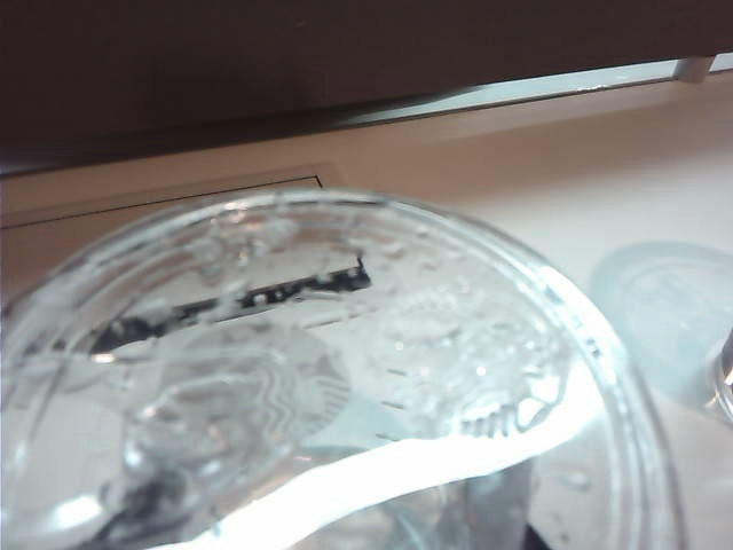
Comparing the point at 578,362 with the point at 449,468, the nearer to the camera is the point at 449,468.
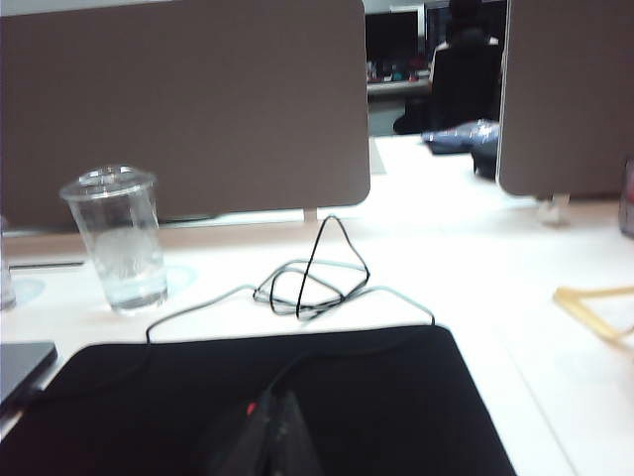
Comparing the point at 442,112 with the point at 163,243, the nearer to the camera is the point at 163,243.
